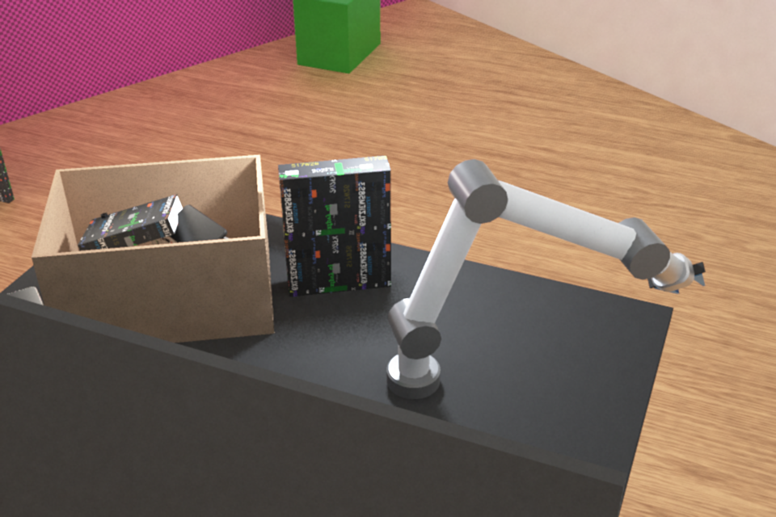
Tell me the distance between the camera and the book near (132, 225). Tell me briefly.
It's 1.76 meters away.
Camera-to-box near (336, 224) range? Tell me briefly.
About 1.81 meters from the camera.
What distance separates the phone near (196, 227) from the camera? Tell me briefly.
Around 1.77 meters.
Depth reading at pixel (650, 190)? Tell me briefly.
I'd say 3.92 meters.
